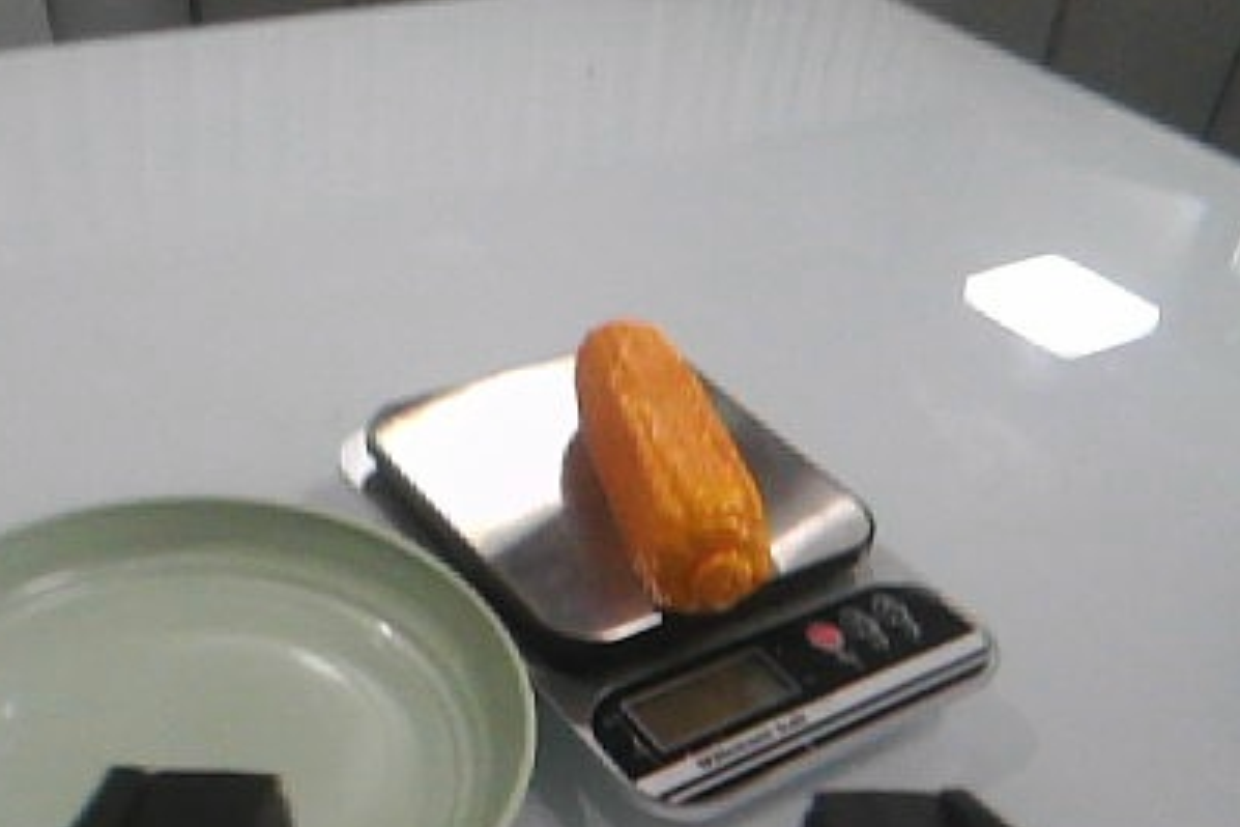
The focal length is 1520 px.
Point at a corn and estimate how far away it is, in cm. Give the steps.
Location: (672, 477)
Edge pixels: (606, 490), (733, 439)
Size in pixels = √((733 − 606)² + (490 − 439)²) = 137 px
Real size ≈ 4.3 cm
Distance = focal length × real size ÷ size in pixels = 1520 × 4.3 ÷ 137 = 47.7 cm
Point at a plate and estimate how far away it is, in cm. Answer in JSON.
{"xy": [287, 642], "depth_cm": 48.1}
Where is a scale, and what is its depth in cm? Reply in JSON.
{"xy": [700, 710], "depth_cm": 45.3}
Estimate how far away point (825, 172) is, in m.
0.851
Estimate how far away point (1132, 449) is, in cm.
64.7
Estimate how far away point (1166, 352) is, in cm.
72.0
